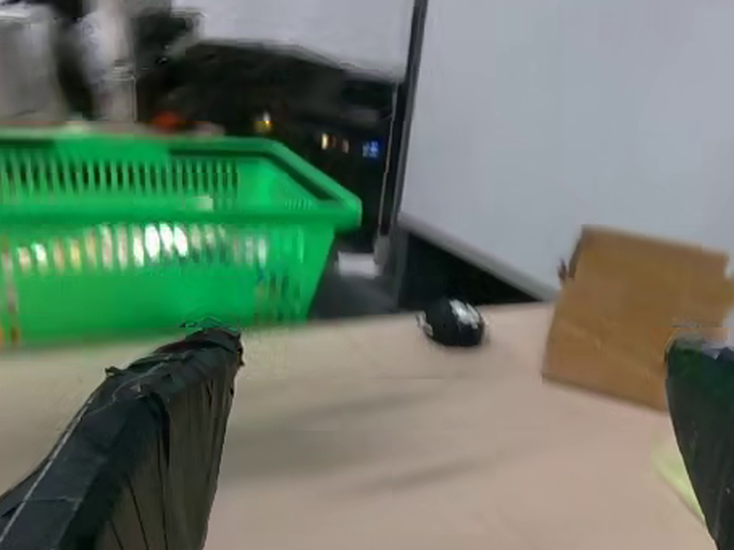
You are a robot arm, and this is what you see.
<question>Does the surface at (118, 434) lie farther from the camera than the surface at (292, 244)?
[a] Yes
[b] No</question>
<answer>[b] No</answer>
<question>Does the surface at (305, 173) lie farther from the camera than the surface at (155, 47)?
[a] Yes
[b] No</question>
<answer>[a] Yes</answer>
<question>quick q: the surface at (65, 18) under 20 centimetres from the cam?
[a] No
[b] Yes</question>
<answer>[a] No</answer>
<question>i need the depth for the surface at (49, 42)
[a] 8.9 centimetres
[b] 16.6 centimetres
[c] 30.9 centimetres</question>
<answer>[c] 30.9 centimetres</answer>
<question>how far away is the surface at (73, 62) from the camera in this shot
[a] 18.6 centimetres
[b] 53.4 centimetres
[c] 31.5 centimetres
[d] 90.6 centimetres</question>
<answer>[c] 31.5 centimetres</answer>
